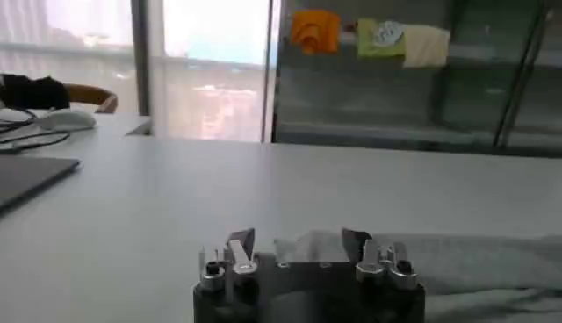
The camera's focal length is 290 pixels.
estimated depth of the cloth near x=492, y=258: 0.28 m
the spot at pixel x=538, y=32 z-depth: 1.06 m
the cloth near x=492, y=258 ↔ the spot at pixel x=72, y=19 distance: 2.01 m
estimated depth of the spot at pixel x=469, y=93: 1.36 m
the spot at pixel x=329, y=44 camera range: 1.08 m
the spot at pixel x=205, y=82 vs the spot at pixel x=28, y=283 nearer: the spot at pixel x=28, y=283
